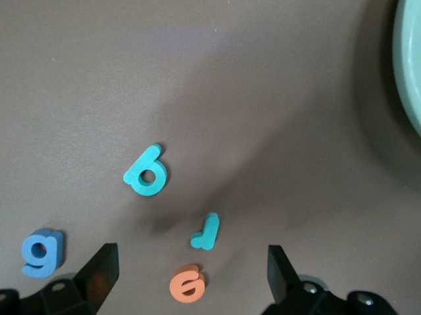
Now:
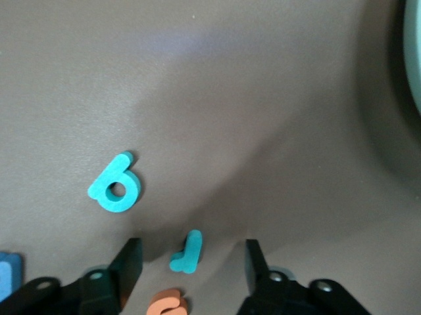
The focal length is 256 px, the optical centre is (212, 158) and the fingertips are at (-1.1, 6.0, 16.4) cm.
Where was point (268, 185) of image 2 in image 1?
[276, 174]
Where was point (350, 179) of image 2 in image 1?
[348, 170]
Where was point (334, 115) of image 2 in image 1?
[334, 114]
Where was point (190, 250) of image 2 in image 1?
[208, 230]
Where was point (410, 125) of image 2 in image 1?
[400, 124]
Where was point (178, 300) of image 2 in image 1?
[197, 273]
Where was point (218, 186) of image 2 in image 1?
[232, 175]
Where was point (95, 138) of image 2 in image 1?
[130, 132]
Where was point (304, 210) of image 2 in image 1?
[307, 197]
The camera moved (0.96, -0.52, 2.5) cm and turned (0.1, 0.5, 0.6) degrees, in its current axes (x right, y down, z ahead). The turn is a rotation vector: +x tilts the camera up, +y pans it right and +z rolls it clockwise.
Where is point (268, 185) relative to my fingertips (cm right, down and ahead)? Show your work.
Same point in image 1: (276, 174)
Lens distortion: small
Without the rotation = (276, 174) rotated by (-0.1, -0.5, -0.6) degrees = (274, 174)
Parallax in y = 174 − 185 = -11 px
Pixels from centre = 174 − 158 = 16 px
Depth = (focal length × move down − pixels from centre × move ahead) ÷ parallax = (256 × (-0.52) − 16 × 2.5) ÷ (-11) = (-133.12 − 40) ÷ (-11) = -173.12 ÷ (-11) = 15.7 cm
Right of the camera = (x − centre x) × depth ÷ focal length = (268 − 212) × 15.7 ÷ 256 = 3.4 cm
Down from the camera = (y − centre y) × depth ÷ focal length = (185 − 158) × 15.7 ÷ 256 = 1.7 cm
Offset = (right, down, depth) − fingertips = (3.4, 1.7, 15.7) − (-1.1, 6.0, 16.4) = (4.5, -4.3, -0.7) cm
If I closed now, would that point be between the fingertips? no
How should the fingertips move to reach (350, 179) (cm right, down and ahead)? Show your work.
Same point in image 1: (348, 170)
Lens distortion: small
Without the rotation = (348, 170) rotated by (-0.1, -0.5, -0.6) degrees = (345, 169)
Parallax in y = 169 − 179 = -10 px
Pixels from centre = 169 − 158 = 11 px
Depth = (focal length × move down − pixels from centre × move ahead) ÷ parallax = (256 × (-0.52) − 11 × 2.5) ÷ (-10) = (-133.12 − 27.5) ÷ (-10) = -160.62 ÷ (-10) = 16.1 cm
Right of the camera ≈ 8.9 cm
Down from the camera ≈ 1.3 cm
Offset = (right, down, depth) − fingertips = (8.9, 1.3, 16.1) − (-1.1, 6.0, 16.4) = (10.0, -4.7, -0.3) cm
If I closed now, would that point be between the fingertips? no
